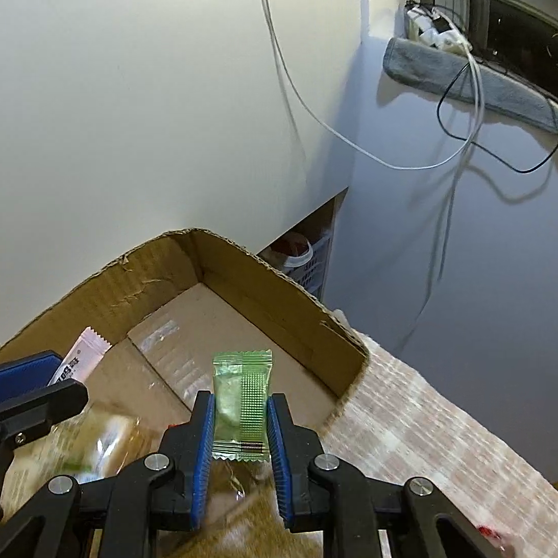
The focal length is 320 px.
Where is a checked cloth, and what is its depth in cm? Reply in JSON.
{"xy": [464, 449], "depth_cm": 16.6}
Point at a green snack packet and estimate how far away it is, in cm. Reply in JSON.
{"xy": [242, 404], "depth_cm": 12.8}
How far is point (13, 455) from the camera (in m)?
0.090
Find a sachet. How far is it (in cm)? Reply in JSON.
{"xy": [81, 358], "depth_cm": 13.6}
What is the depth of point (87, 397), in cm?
12.9
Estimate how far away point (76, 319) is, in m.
0.209
